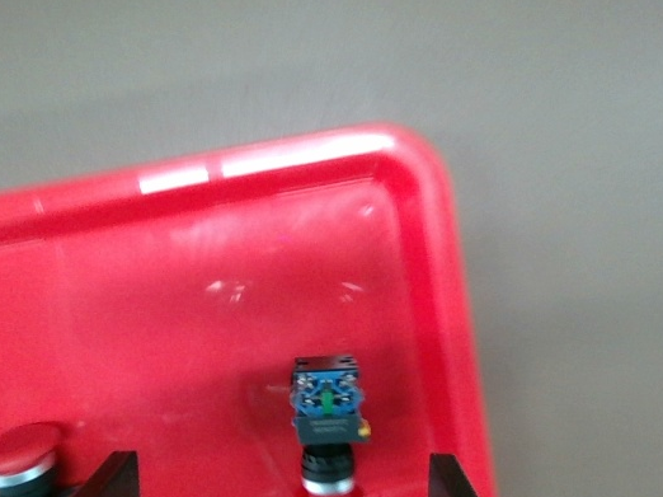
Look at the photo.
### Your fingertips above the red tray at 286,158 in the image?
No.

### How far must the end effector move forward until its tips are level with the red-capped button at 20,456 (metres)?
0.074 m.

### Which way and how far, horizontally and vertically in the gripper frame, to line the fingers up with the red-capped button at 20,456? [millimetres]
136 mm to the left, 33 mm down.

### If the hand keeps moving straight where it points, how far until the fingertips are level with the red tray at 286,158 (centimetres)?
7.9 cm.

